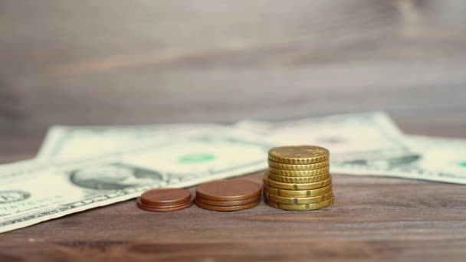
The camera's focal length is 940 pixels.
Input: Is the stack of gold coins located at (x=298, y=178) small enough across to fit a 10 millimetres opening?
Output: No.
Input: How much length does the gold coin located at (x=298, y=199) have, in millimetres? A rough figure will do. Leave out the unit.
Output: 22
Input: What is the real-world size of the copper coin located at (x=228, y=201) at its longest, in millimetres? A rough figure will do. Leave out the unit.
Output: 21
